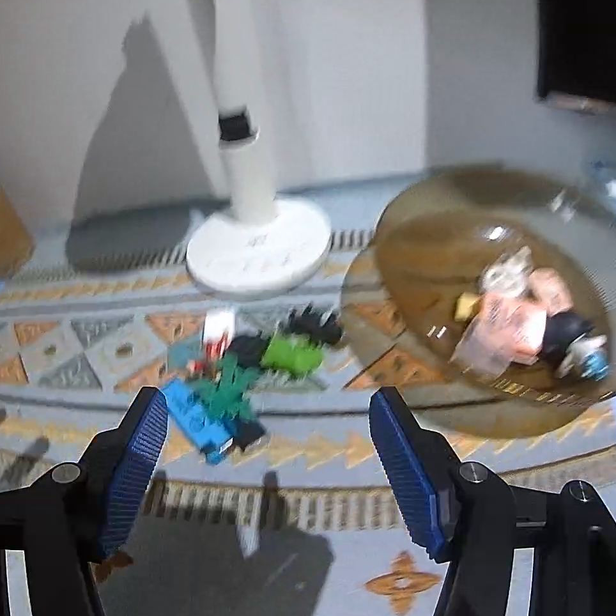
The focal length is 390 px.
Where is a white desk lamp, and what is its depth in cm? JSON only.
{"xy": [259, 247], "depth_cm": 40.8}
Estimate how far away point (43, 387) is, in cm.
34.5
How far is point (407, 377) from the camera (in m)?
0.29
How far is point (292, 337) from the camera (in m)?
0.32
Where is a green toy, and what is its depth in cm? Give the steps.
Position in the image: (294, 357)
Edge pixels: (266, 349), (320, 364)
Span in the image = sqrt((320 - 266)^2 + (364 - 349)^2) = 56 px
Real span: about 4.3 cm
Distance = focal length * real span / span in the image = 390 * 4.3 / 56 = 29.9 cm
